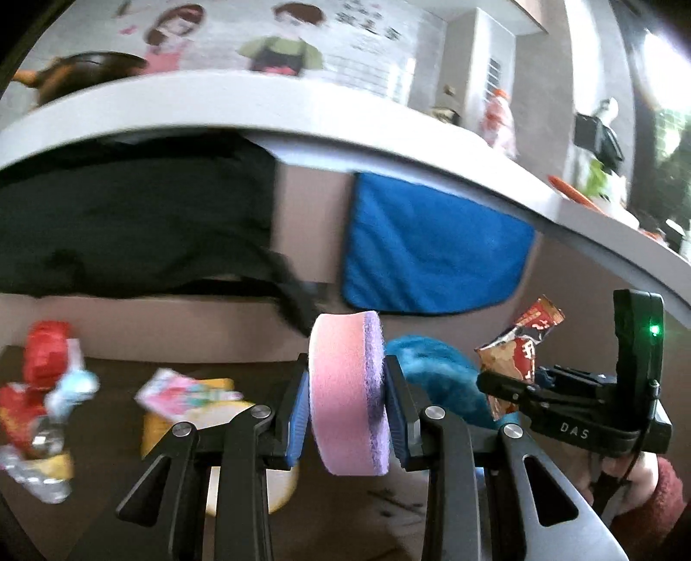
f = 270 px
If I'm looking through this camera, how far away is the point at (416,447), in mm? 65mm.
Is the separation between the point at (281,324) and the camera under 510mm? Yep.
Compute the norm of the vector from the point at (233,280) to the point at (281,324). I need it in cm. 8.2cm.
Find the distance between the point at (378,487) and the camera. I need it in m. 0.211m.
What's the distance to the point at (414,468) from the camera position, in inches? 2.5in.
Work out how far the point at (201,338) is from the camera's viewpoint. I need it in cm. 29.2cm.
